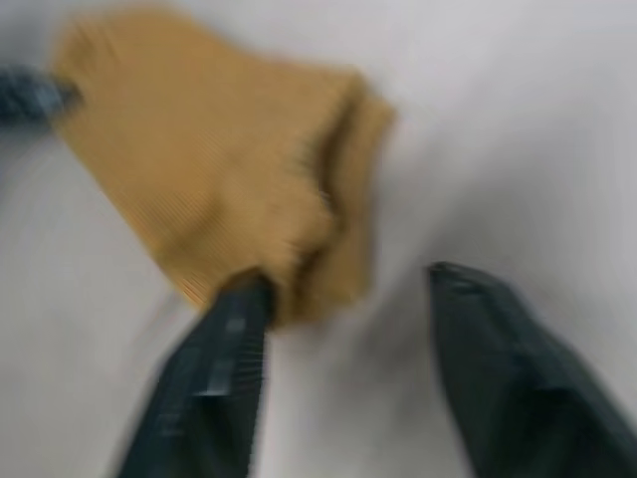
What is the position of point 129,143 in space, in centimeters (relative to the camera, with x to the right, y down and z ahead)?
(-7.2, -3.7, 15.1)

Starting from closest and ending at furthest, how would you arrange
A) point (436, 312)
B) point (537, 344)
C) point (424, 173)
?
1. point (537, 344)
2. point (436, 312)
3. point (424, 173)

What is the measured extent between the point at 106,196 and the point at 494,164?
0.145 meters

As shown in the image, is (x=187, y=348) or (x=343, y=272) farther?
(x=343, y=272)

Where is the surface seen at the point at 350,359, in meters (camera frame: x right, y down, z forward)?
(0.009, 0.031, 0.101)

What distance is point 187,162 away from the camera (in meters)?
0.131

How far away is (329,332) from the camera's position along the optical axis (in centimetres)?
10.5

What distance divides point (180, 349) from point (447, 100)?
0.109m

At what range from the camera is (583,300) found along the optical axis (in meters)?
0.094

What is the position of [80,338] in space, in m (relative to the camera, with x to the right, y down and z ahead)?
(-0.083, 0.035, 0.137)

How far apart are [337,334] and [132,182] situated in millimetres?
93

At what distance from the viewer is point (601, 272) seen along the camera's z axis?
0.095 metres

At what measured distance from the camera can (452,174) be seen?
0.116 m

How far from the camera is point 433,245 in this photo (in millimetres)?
109

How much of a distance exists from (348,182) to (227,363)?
0.068 m

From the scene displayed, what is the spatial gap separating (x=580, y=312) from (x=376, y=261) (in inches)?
2.00

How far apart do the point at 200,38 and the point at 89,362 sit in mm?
131

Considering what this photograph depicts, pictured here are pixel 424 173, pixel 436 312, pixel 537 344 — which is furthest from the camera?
pixel 424 173

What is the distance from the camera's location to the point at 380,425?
0.300ft

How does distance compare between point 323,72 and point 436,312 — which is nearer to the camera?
point 436,312

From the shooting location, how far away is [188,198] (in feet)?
0.405

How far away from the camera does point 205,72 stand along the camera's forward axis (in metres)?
0.148
